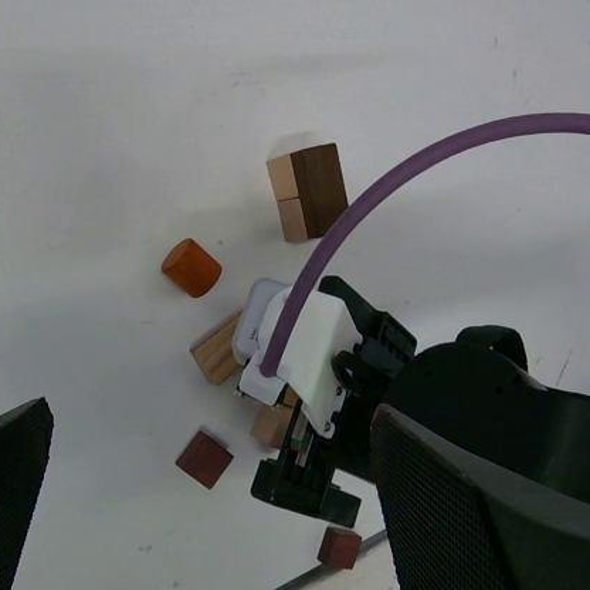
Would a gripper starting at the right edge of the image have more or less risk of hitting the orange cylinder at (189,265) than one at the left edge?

less

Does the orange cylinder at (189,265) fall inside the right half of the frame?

no

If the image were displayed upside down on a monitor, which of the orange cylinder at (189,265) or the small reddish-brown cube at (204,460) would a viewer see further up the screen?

the small reddish-brown cube

